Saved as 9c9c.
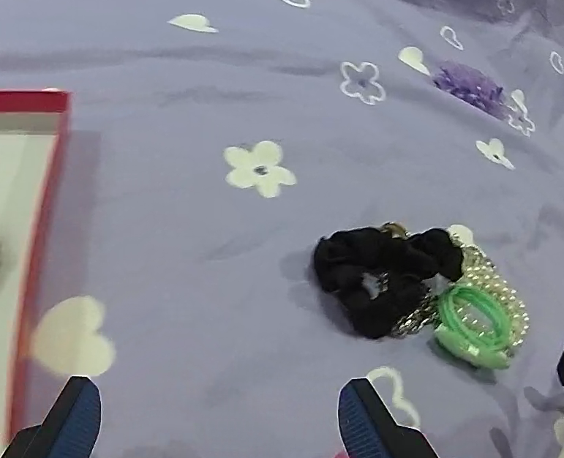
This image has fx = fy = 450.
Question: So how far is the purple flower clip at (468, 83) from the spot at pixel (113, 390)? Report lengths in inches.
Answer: The purple flower clip at (468, 83) and the spot at pixel (113, 390) are 16.1 inches apart.

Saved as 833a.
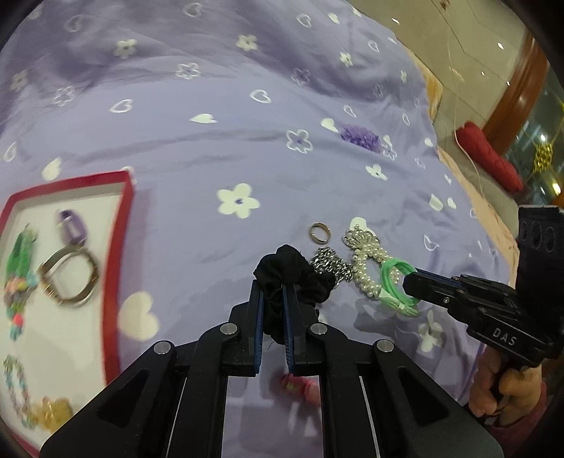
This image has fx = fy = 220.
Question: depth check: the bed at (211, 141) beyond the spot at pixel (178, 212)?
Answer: yes

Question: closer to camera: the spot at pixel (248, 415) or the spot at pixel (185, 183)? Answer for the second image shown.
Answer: From the camera's viewpoint, the closer of the spot at pixel (248, 415) and the spot at pixel (185, 183) is the spot at pixel (248, 415).

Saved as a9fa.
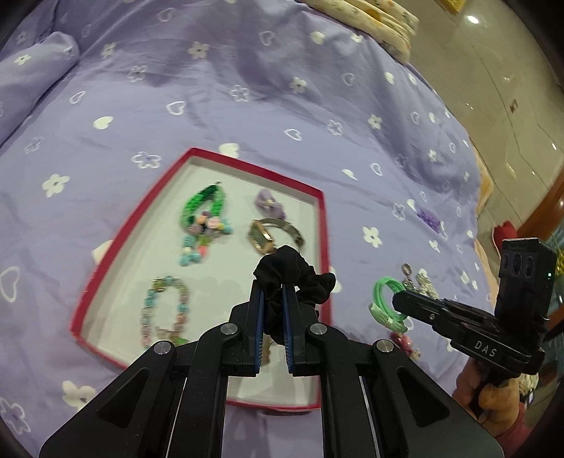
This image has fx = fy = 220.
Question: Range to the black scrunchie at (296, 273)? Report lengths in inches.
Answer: In this image, the depth of the black scrunchie at (296, 273) is roughly 4.6 inches.

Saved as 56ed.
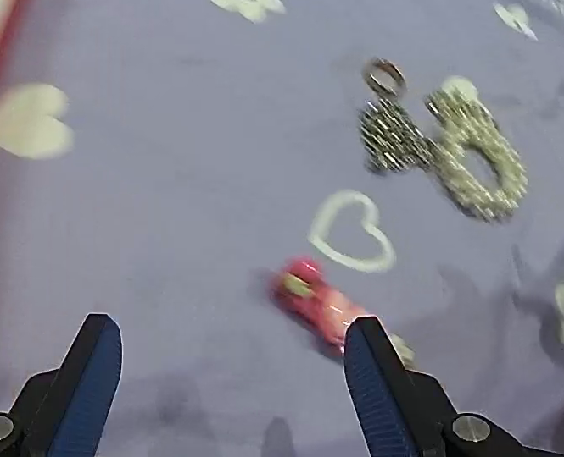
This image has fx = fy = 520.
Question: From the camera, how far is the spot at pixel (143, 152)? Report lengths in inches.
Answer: From the lens, the spot at pixel (143, 152) is about 7.9 inches away.

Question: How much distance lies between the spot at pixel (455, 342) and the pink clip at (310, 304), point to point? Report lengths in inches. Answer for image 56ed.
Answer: The Euclidean distance from the spot at pixel (455, 342) to the pink clip at (310, 304) measures 2.7 inches.

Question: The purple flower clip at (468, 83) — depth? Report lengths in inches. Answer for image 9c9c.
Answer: Measured from the camera, the purple flower clip at (468, 83) is 15.9 inches away.

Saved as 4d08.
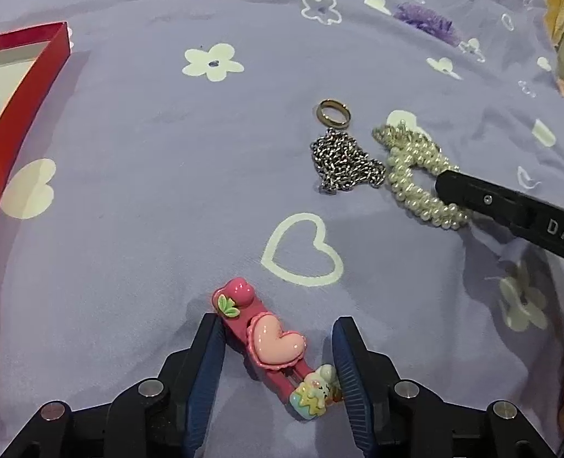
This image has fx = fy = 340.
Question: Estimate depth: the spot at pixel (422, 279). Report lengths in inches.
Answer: The estimated depth of the spot at pixel (422, 279) from the camera is 6.2 inches.

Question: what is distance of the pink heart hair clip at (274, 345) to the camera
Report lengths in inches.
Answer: The pink heart hair clip at (274, 345) appears at a camera distance of 4.3 inches.

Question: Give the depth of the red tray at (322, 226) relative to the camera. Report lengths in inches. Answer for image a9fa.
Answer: Looking through the camera, the red tray at (322, 226) is about 11.0 inches away.

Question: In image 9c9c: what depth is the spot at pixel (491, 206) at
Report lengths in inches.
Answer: The picture puts the spot at pixel (491, 206) at a depth of 12.9 inches.

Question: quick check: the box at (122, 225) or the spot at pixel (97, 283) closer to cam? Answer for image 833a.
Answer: Between the box at (122, 225) and the spot at pixel (97, 283), the lens is nearest to the spot at pixel (97, 283).

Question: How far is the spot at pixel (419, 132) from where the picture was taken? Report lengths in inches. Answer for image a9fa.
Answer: The picture puts the spot at pixel (419, 132) at a depth of 19.9 inches.

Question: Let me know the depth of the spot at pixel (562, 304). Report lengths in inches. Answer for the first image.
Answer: Measured from the camera, the spot at pixel (562, 304) is 11.5 inches away.

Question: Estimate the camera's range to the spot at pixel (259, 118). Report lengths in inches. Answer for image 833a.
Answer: The depth at the spot at pixel (259, 118) is 12.1 inches.

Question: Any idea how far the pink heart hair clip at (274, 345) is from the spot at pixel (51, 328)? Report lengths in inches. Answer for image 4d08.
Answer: The distance separating the pink heart hair clip at (274, 345) and the spot at pixel (51, 328) is roughly 3.4 inches.

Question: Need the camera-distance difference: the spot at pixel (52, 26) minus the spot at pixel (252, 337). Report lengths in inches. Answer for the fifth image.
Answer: Relative to the camera, the spot at pixel (52, 26) is deeper than the spot at pixel (252, 337) by 2.4 inches.

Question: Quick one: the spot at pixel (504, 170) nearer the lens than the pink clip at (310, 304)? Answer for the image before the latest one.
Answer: no

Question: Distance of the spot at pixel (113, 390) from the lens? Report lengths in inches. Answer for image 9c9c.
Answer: In camera coordinates, the spot at pixel (113, 390) has a depth of 6.2 inches.

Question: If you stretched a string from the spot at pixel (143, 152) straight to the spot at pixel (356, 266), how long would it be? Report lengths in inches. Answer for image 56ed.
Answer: A straight line from the spot at pixel (143, 152) to the spot at pixel (356, 266) would be 3.8 inches long.

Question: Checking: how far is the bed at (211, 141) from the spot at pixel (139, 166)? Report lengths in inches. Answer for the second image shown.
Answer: The bed at (211, 141) and the spot at pixel (139, 166) sit about 3.8 inches from each other.

